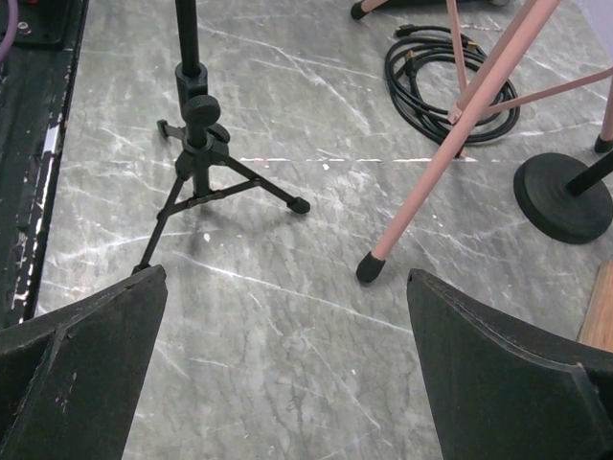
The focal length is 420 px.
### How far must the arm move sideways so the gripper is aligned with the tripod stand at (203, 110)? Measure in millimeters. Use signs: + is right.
-51

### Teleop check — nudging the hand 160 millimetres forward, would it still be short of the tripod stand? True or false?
false

